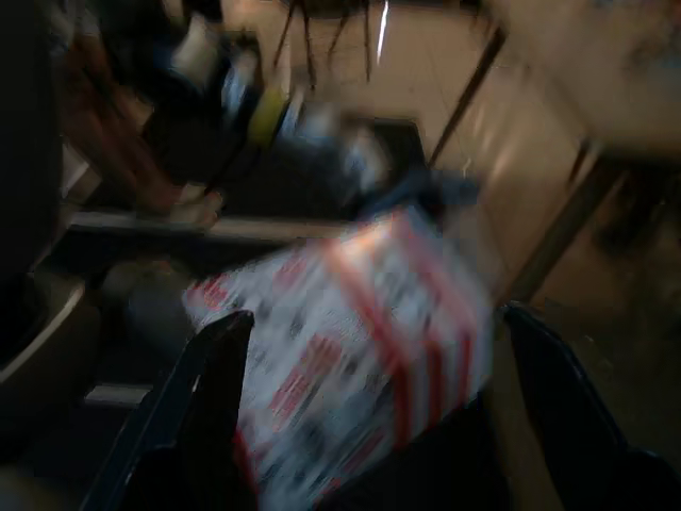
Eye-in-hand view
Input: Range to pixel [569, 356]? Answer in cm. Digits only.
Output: 8.3
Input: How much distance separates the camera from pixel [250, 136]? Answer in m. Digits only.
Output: 0.382
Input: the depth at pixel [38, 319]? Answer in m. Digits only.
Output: 0.289
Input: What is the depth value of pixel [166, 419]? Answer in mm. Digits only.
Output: 70
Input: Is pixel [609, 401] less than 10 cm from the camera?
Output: Yes
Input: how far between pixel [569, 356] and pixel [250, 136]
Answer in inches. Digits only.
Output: 13.6
